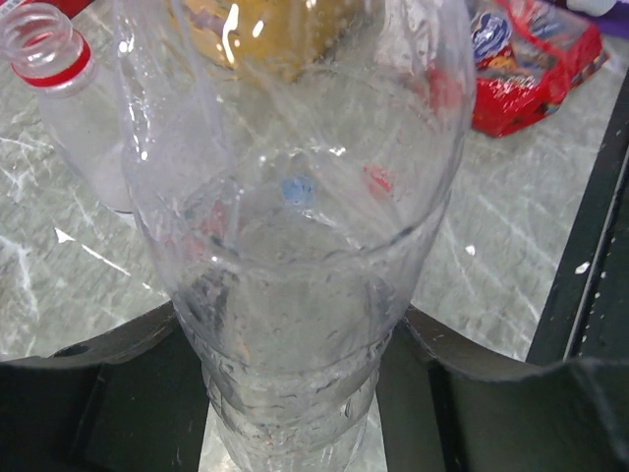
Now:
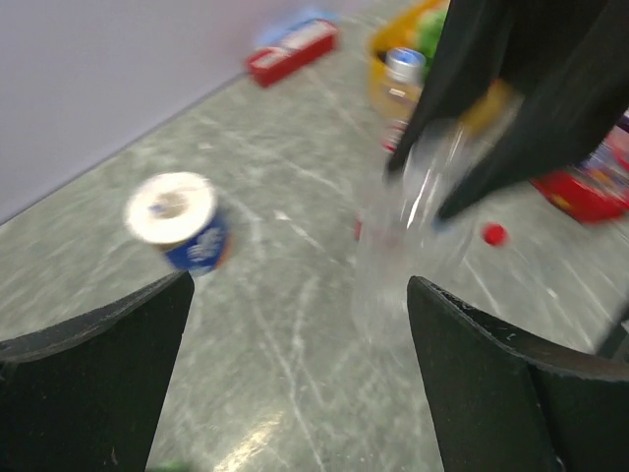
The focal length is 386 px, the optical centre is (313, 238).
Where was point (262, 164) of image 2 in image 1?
[28, 164]
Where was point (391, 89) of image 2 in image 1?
out of view
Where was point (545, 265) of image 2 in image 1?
[455, 211]
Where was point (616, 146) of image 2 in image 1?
[516, 15]
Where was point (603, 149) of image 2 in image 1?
[499, 23]
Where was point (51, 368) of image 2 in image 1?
on the gripper
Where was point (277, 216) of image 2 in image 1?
[57, 238]
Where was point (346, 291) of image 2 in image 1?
hidden
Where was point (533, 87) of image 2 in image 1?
moved
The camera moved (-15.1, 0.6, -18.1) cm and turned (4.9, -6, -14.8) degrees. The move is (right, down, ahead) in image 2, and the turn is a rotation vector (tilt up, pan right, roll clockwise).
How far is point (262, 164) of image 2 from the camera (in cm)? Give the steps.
Match in image 1: (28, 164)
Lens distortion: small
Without the rotation = (28, 164) rotated by (-4.9, 6, 14.8) degrees = (112, 142)
Disparity in x = 112 - 262 = -150 px
Pixels from centre = 112 - 313 = -201 px
Depth = (focal length * move right - pixels from centre * move ahead) / disparity = (386 * (-15.1) - (-201) * (-18.1)) / (-150) = (-5828.6 - 3638.1) / (-150) = -9466.7 / (-150) = 63.1 cm
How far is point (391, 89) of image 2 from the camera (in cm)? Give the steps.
Match in image 1: out of view, so can't triangulate
Depth: about 45.4 cm
